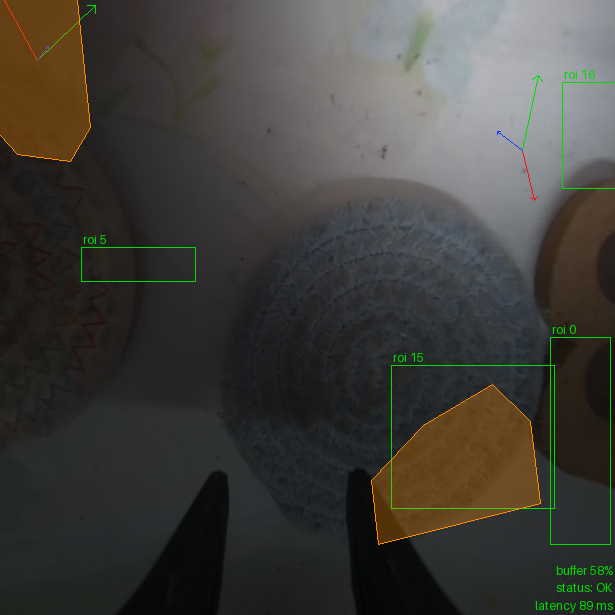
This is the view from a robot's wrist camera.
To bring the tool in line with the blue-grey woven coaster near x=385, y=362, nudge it right.
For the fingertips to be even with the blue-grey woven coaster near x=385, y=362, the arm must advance 3 cm.
